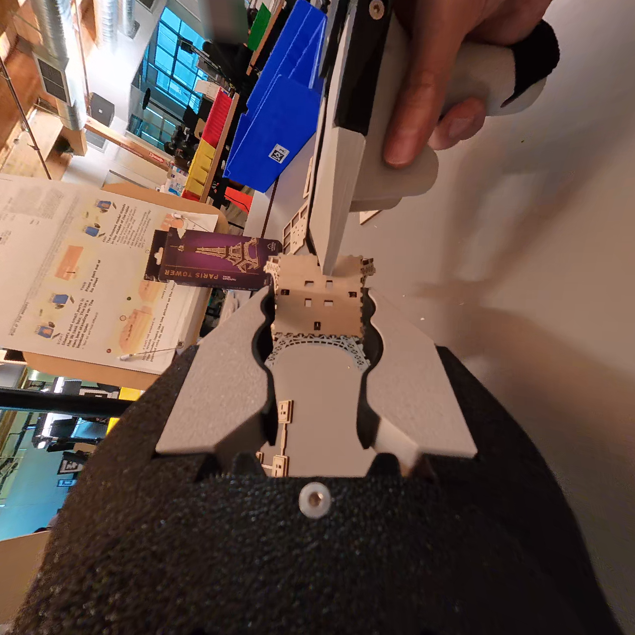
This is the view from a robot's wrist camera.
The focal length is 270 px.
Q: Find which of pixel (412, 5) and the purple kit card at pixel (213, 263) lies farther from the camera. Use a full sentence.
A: Of pixel (412, 5) and the purple kit card at pixel (213, 263), the more remote from the camera is the purple kit card at pixel (213, 263).
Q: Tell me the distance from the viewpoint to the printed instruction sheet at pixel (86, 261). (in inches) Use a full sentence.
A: The estimated depth of the printed instruction sheet at pixel (86, 261) from the camera is 17.2 inches.
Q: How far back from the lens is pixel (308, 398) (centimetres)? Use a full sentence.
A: The camera is separated from pixel (308, 398) by 28.9 centimetres.
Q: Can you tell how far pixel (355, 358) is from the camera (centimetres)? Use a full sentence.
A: Pixel (355, 358) is at a depth of 14.9 centimetres.
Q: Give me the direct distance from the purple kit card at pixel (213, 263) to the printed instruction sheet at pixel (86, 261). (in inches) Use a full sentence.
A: The straight-line distance between the purple kit card at pixel (213, 263) and the printed instruction sheet at pixel (86, 261) is 8.3 inches.
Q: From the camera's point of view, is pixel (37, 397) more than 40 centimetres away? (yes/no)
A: Yes.
